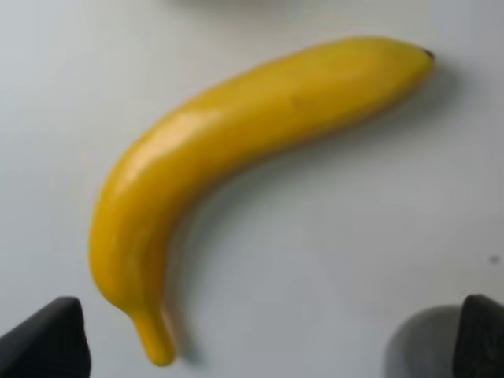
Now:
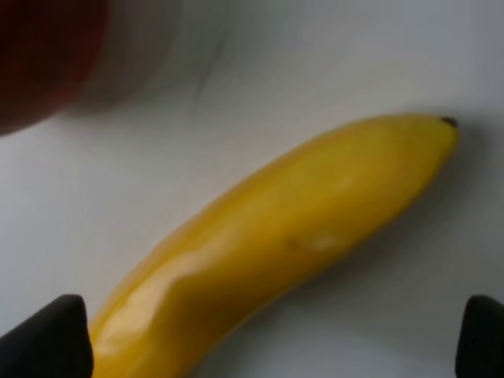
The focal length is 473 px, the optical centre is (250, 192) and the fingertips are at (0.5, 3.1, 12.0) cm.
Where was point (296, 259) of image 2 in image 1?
[295, 115]
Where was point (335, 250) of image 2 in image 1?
[323, 118]
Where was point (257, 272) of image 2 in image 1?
[265, 117]
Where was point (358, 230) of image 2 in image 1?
[341, 107]
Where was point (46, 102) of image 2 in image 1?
out of view
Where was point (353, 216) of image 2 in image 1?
[341, 96]
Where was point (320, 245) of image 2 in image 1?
[314, 109]
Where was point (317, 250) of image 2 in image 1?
[311, 112]
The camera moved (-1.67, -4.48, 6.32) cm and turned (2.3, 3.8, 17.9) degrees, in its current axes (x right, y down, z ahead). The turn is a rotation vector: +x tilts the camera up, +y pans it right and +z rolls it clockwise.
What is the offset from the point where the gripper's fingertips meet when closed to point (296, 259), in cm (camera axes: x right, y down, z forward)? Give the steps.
In image 1: (295, 115)
Lens distortion: small
Without the rotation = (295, 115) rotated by (-2.3, -3.8, -17.9) degrees = (241, 129)
Shift in y = 129 - 259 = -130 px
Pixels from centre = 129 - 192 = -63 px
Depth = (focal length * move down - pixels from centre * move ahead) / shift = (473 * (-4.48) - (-63) * 6.32) / (-130) = (-2119.04 - (-398.16)) / (-130) = -1720.88 / (-130) = 13.2 cm
Right of the camera = (x - centre x) * depth / focal length = (296 - 250) * 13.2 / 473 = 1.3 cm
Down from the camera = (y - centre y) * depth / focal length = (259 - 192) * 13.2 / 473 = 1.9 cm
From the fingertips = (right, down, depth) - fingertips = (1.3, 1.9, 13.2) - (0.5, 3.1, 12.0) = (0.8, -1.2, 1.2) cm
Would the fingertips close on that exact spot? no
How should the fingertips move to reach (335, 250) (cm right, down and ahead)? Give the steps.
In image 1: (323, 118)
Lens distortion: small
Without the rotation = (323, 118) rotated by (-2.3, -3.8, -17.9) degrees = (268, 124)
Shift in y = 124 - 250 = -126 px
Pixels from centre = 124 - 192 = -68 px
Depth = (focal length * move down - pixels from centre * move ahead) / shift = (473 * (-4.48) - (-68) * 6.32) / (-126) = (-2119.04 - (-429.76)) / (-126) = -1689.28 / (-126) = 13.4 cm
Right of the camera = (x - centre x) * depth / focal length = (335 - 250) * 13.4 / 473 = 2.4 cm
Down from the camera = (y - centre y) * depth / focal length = (250 - 192) * 13.4 / 473 = 1.6 cm
From the fingertips = (right, down, depth) - fingertips = (2.4, 1.6, 13.4) - (0.5, 3.1, 12.0) = (1.9, -1.5, 1.4) cm
Would the fingertips close on that exact spot? no
